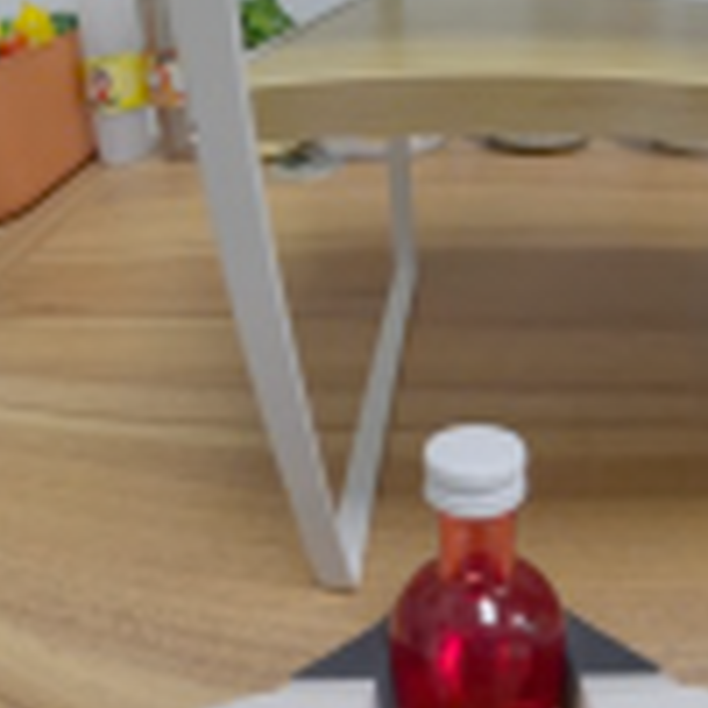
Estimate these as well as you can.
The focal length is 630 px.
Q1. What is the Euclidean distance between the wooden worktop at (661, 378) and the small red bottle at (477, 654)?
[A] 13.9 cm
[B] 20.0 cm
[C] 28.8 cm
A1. [B]

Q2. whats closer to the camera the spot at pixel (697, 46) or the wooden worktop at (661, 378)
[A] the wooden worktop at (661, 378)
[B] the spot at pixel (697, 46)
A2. [B]

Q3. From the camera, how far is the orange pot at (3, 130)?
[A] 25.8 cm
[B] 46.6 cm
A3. [B]

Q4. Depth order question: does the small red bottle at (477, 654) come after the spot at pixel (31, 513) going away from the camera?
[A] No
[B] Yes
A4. [A]

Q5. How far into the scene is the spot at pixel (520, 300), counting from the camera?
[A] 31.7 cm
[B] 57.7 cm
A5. [A]

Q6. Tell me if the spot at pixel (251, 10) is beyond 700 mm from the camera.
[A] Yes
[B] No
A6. [A]

